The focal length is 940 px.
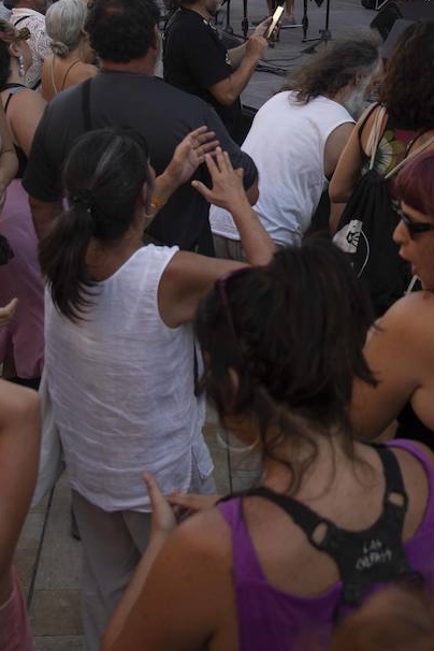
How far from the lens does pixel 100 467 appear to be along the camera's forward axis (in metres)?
2.52

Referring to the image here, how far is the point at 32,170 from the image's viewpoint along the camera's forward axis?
3.22 m

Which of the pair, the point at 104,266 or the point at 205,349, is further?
the point at 104,266

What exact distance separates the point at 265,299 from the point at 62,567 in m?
2.13

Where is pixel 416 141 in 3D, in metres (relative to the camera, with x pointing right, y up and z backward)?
(0.65, 0.60, -3.00)

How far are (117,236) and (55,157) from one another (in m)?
0.95

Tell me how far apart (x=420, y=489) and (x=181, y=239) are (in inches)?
71.1

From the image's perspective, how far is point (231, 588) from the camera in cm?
140

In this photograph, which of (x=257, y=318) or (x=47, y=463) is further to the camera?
(x=47, y=463)

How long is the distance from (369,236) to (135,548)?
1185mm

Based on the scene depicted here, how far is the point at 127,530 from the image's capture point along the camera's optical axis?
2661 millimetres

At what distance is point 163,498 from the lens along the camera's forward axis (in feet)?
5.17

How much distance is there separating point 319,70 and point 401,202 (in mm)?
1670

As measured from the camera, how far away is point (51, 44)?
438 cm

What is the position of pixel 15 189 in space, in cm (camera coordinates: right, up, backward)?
(-83, 57, -398)

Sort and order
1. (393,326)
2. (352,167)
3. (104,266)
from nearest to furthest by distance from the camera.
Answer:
(393,326) → (104,266) → (352,167)

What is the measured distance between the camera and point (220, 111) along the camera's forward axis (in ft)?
13.9

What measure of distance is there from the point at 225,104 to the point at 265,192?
59 centimetres

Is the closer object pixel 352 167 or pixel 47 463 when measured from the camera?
pixel 47 463

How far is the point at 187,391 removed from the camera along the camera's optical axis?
2.49 m

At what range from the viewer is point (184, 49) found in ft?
12.6

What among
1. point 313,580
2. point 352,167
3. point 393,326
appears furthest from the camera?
point 352,167

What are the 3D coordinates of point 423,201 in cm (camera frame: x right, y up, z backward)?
(45, 27, -201)
